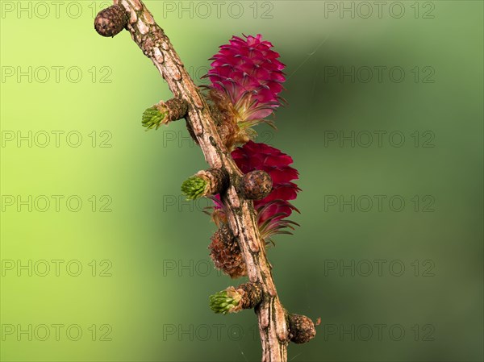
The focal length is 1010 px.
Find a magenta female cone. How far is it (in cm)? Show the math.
Location: (248, 78)
Edge pixels: (239, 37), (256, 122)
Span in the image = √((256 − 239)² + (122 − 37)²) = 87 px
Physical span ≈ 1.2 cm
Distance from the camera = focal length × physical span ÷ span in the image = 1010 × 1.2 ÷ 87 = 13.9 cm
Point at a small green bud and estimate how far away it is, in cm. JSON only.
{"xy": [225, 301], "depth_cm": 13.0}
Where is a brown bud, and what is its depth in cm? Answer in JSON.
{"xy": [227, 253], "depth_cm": 14.1}
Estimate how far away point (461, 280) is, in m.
0.168
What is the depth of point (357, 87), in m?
0.168
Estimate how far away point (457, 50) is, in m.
0.168
